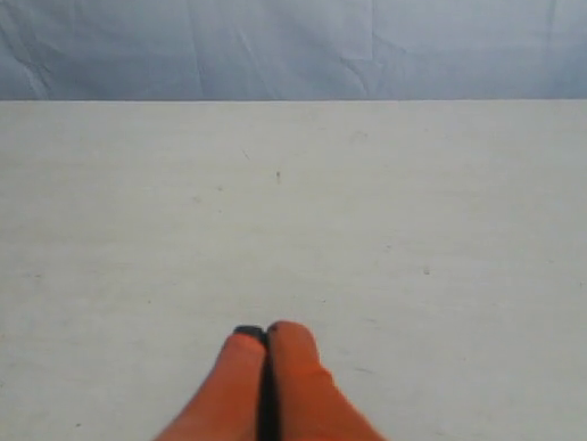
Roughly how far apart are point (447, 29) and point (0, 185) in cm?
59.5

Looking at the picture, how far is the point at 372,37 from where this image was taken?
0.79 m

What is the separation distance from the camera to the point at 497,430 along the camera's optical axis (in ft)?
1.03

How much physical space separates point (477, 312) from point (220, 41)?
577 mm

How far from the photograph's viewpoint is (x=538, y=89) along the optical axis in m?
0.82

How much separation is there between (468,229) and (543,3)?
1.456 ft

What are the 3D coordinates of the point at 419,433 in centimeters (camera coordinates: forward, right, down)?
(31.2, 6.8, 11.6)

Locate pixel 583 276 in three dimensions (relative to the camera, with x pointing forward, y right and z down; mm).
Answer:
(417, 208, 40)

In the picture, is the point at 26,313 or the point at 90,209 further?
the point at 90,209

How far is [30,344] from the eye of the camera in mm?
371

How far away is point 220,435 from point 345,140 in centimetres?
55.0

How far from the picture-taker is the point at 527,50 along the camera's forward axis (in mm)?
787

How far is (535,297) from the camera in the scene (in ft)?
1.31

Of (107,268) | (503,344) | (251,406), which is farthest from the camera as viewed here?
(107,268)

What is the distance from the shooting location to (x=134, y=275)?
16.85 inches

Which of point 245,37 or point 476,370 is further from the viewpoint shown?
point 245,37

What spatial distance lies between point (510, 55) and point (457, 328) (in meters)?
0.55

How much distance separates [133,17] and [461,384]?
694 mm

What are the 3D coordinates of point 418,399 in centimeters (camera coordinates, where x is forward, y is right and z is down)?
(33.0, 7.2, 10.3)

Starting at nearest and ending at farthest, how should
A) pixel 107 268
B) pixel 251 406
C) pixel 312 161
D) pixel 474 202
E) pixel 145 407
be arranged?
pixel 251 406 → pixel 145 407 → pixel 107 268 → pixel 474 202 → pixel 312 161

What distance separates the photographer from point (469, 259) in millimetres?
436

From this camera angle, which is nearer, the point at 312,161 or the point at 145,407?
the point at 145,407

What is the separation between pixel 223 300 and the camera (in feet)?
1.32
